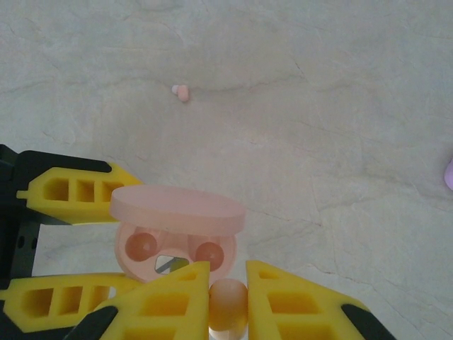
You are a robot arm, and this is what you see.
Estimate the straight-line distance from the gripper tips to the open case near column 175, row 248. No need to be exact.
5cm.
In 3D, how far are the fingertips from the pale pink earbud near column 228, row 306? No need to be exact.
1cm.
